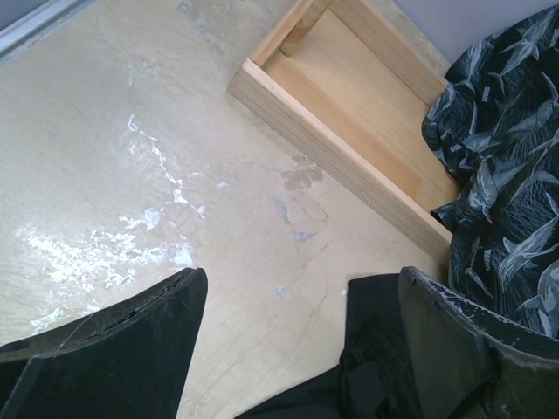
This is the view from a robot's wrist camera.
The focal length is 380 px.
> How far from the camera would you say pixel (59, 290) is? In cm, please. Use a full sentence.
The estimated depth of pixel (59, 290) from the camera is 34 cm.
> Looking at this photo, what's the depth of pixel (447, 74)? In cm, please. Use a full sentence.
From the lens, pixel (447, 74) is about 59 cm away.
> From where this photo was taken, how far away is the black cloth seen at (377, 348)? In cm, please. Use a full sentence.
From the lens, the black cloth seen at (377, 348) is about 44 cm away.
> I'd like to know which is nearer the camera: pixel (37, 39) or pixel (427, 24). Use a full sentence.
Between pixel (37, 39) and pixel (427, 24), the one that comes first in depth is pixel (37, 39).
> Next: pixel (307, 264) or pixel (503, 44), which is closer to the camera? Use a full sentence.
Between pixel (307, 264) and pixel (503, 44), the lens is nearest to pixel (307, 264).
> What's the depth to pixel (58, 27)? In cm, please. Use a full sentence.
The depth at pixel (58, 27) is 39 cm.
